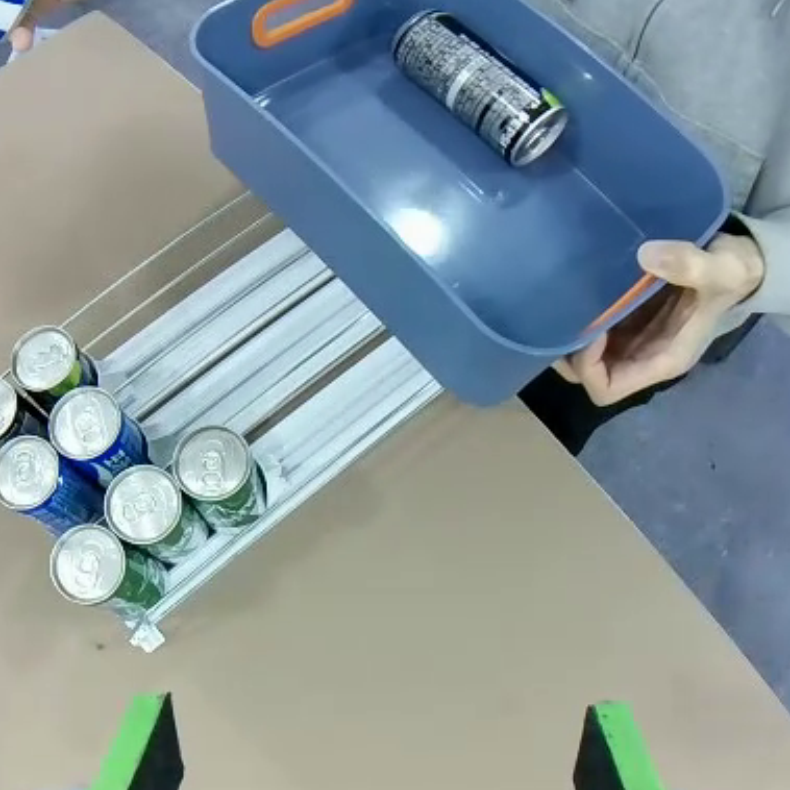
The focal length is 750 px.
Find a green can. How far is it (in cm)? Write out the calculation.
Position in the image: (215, 467)
Opposite edges: (188, 495), (253, 462)
Size in the image = sqrt((253 - 188)**2 + (495 - 462)**2) = 73 px
Real size ~ 4.7 cm
Distance from the camera = focal length * real size / size in the image = 750 * 4.7 / 73 = 48.3 cm
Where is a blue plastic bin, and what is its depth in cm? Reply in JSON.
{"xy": [495, 267], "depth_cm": 44.0}
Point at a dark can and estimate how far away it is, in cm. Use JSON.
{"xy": [447, 59], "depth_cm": 41.6}
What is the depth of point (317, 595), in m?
0.606
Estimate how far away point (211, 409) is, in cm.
62.7
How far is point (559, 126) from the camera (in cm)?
41.8
